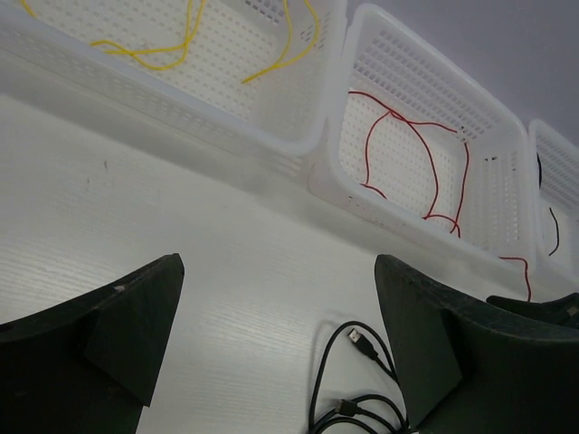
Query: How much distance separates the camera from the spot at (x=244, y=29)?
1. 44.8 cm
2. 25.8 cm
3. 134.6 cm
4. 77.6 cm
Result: 1
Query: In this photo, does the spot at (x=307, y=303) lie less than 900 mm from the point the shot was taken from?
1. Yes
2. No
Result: 1
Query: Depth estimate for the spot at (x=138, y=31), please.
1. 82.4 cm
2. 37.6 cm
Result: 2
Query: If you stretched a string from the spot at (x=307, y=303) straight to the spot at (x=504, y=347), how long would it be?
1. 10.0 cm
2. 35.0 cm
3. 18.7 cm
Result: 2
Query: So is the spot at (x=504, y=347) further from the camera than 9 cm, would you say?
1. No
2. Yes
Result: 1
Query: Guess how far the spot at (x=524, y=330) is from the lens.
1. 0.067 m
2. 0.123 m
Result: 1
